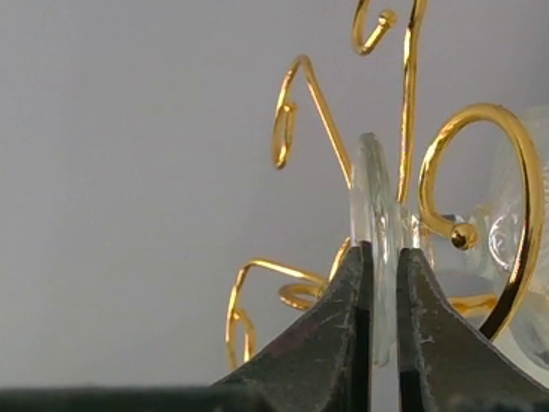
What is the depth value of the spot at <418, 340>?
8.9 centimeters
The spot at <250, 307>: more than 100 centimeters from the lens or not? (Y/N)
N
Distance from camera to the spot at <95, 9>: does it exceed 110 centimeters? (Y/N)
N
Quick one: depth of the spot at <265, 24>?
59.5 centimeters
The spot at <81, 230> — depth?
66.9 centimeters
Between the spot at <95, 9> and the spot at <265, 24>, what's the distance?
14.1 centimeters
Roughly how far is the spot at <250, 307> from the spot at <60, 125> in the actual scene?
27.3 centimeters
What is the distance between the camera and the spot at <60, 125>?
61.7 centimeters
